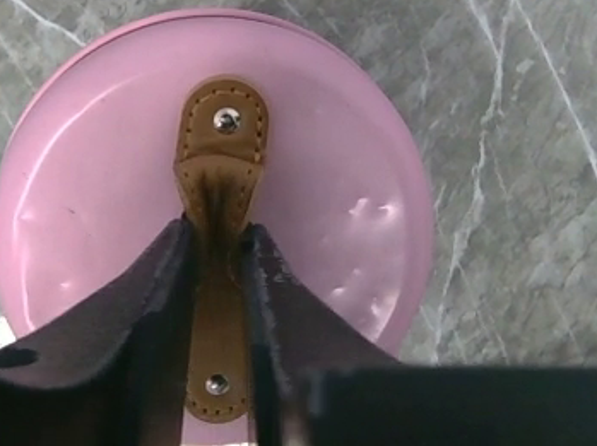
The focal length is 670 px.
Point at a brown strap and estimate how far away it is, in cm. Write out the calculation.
Position in the image: (223, 152)
Edge pixels: (203, 420), (226, 79)
Apparent size = sqrt((226 - 203)**2 + (420 - 79)**2) = 342 px
Actual size ~ 8.0 cm
Depth = focal length * actual size / apparent size = 670 * 8.0 / 342 = 15.7 cm
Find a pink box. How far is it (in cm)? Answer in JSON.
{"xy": [94, 187], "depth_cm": 15.0}
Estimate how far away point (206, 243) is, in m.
0.144
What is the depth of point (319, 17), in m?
0.319
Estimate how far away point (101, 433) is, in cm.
5.6
